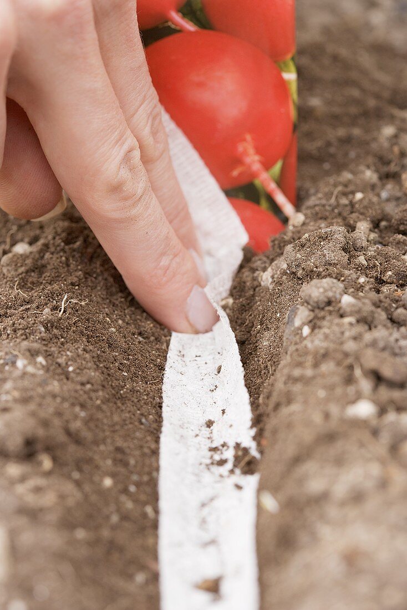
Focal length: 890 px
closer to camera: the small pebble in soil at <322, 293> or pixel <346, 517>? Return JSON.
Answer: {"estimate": "pixel <346, 517>"}
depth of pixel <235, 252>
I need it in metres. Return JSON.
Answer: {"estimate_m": 0.261}
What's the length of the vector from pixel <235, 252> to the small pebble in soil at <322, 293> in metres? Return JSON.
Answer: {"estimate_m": 0.055}
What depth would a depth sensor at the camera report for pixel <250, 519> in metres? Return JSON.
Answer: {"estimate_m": 0.191}
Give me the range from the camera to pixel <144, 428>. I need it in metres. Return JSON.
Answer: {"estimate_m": 0.209}
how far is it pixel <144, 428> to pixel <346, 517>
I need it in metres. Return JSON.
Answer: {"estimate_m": 0.056}
